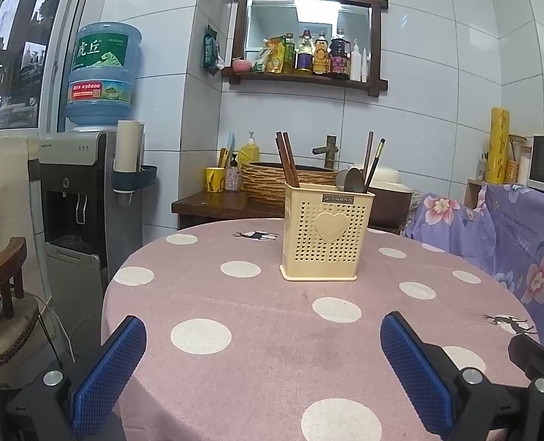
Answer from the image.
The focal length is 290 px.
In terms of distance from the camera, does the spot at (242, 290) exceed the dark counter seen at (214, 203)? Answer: No.
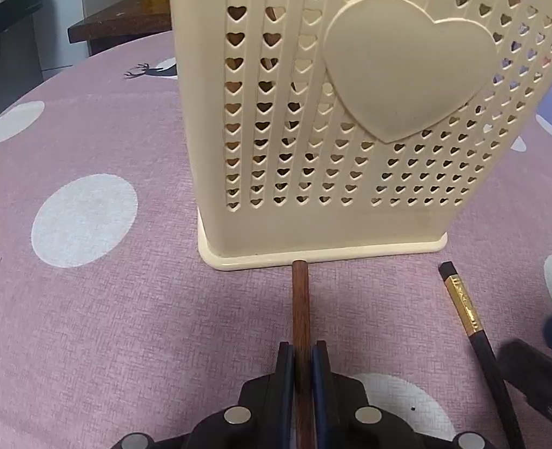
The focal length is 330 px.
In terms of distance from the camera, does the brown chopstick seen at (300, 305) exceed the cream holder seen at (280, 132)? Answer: Yes.
